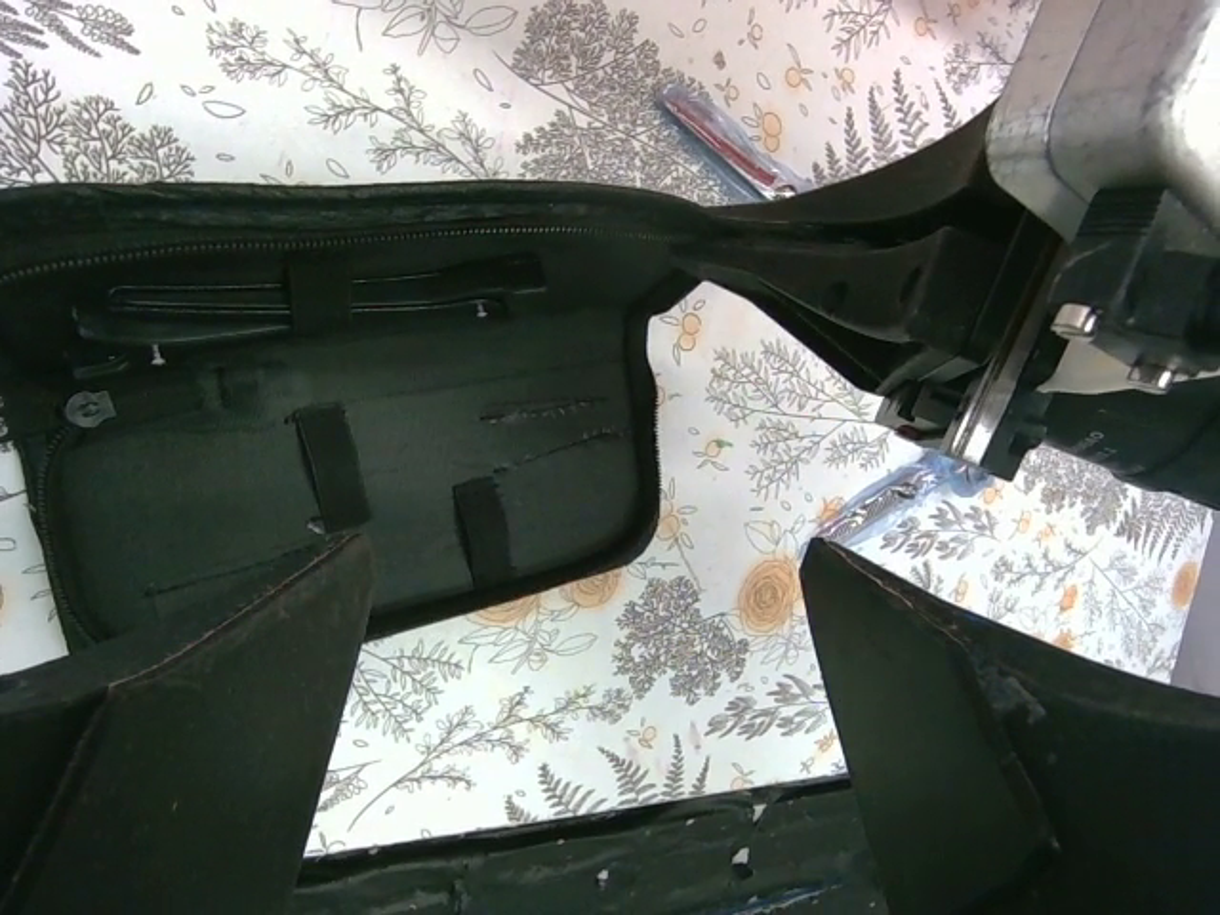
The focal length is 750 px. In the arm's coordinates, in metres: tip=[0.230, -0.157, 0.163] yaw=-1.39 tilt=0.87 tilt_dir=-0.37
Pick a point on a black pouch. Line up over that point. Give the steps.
Black pouch: at (252, 372)
Where the gripper would land: (386, 458)
Error right in the picture ≈ -0.043 m
Error up in the picture ≈ 0.032 m
Picture right, in the arm's axes = (cos(yaw), sin(yaw)) = (cos(-1.39), sin(-1.39)) = (0.180, -0.984)
Picture up, in the arm's axes = (-sin(yaw), cos(yaw)) = (0.984, 0.180)
Move = error right × picture right + error up × picture up = -0.043 × (0.180, -0.984) + 0.032 × (0.984, 0.180) = (0.024, 0.048) m
Goal = tip + move = (0.230, -0.157) + (0.024, 0.048) = (0.254, -0.109) m
Length of the move = √(0.024² + 0.048²) = 0.054 m
Lined up before moving (within 0.02 m)? 0.054 ≥ 0.02, so no
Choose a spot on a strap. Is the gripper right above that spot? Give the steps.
Strap: at (477, 496)
Where the gripper would land: (386, 458)
Error right in the picture ≈ 0.034 m
Error up in the picture ≈ -0.017 m
Picture right, in the arm's axes = (cos(yaw), sin(yaw)) = (cos(-1.39), sin(-1.39)) = (0.180, -0.984)
Picture up, in the arm's axes = (-sin(yaw), cos(yaw)) = (0.984, 0.180)
Move = error right × picture right + error up × picture up = 0.034 × (0.180, -0.984) + (-0.017) × (0.984, 0.180) = (-0.011, -0.037) m
Goal = tip + move = (0.230, -0.157) + (-0.011, -0.037) = (0.219, -0.194) m
Length of the move = √((-0.011)² + (-0.037)²) = 0.039 m
Lined up (within 0.02 m)? 0.039 ≥ 0.02, so no
